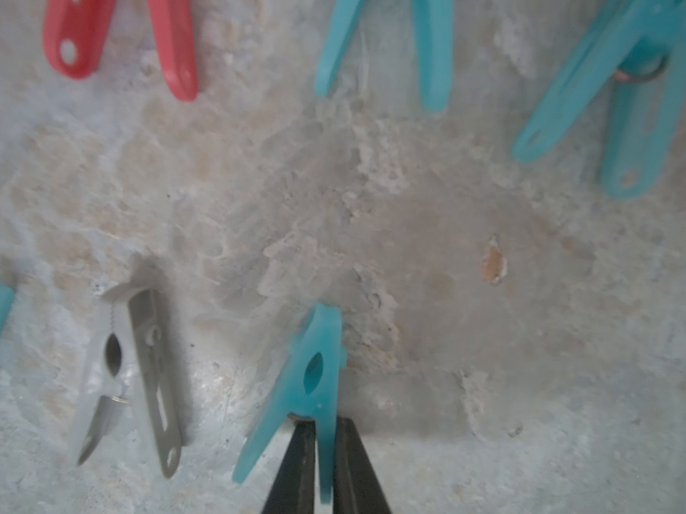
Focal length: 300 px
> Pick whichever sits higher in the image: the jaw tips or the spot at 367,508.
The jaw tips are higher in the image.
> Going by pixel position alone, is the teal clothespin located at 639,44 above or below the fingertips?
In the photo, the teal clothespin located at 639,44 is above the fingertips.
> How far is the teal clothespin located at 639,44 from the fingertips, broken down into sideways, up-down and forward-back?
I can touch the teal clothespin located at 639,44 with my fingertips by moving 0.069 meters right, 0.097 meters up and 0.017 meters forward.
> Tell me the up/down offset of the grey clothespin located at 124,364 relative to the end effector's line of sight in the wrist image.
In the gripper frame, the grey clothespin located at 124,364's up/down displacement from the approach line is 0.027 meters up.
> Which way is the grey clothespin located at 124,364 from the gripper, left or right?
Relative to the gripper, the grey clothespin located at 124,364 is on the left.
